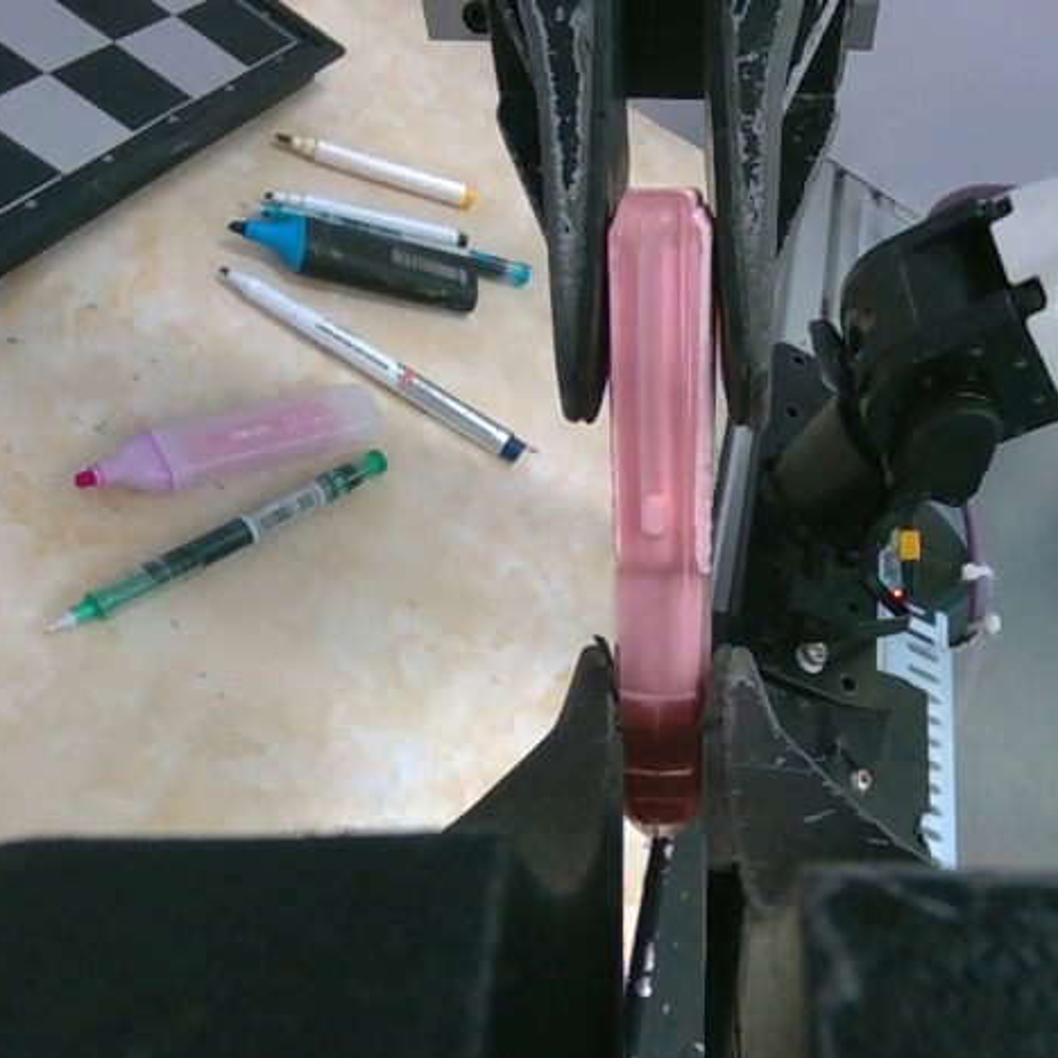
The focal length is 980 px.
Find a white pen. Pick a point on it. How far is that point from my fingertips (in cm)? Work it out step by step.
Where the fingertips would meet: pixel (675, 671), depth ≈ 14.9 cm
White pen: pixel (309, 322), depth ≈ 37.4 cm
Forward = object depth - fingertip depth = 37.4 - 14.9 = 22.5 cm
Right of the fingertips ≈ -14.0 cm
Down from the fingertips ≈ -10.4 cm
Total distance = √(forward² + right² + down²) = √(22.5² + (-14.0)² + (-10.4)²) = 28.5 cm
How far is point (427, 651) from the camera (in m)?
0.337
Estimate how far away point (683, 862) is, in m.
0.343
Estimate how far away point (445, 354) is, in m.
0.409
